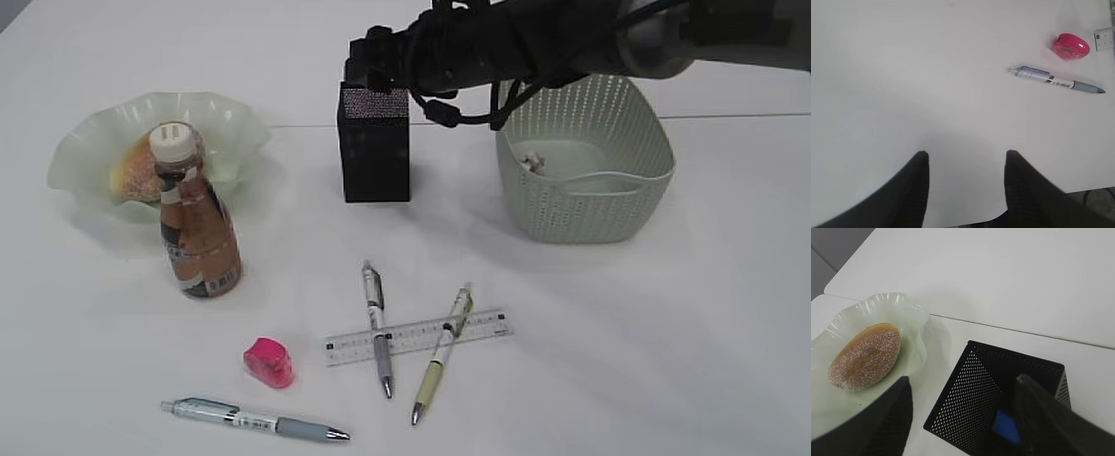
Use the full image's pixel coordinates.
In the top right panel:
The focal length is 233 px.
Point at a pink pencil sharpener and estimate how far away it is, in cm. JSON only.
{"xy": [1071, 46], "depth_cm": 29.4}
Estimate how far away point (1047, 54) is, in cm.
32.0
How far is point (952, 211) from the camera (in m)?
0.311
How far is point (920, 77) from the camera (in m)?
0.288
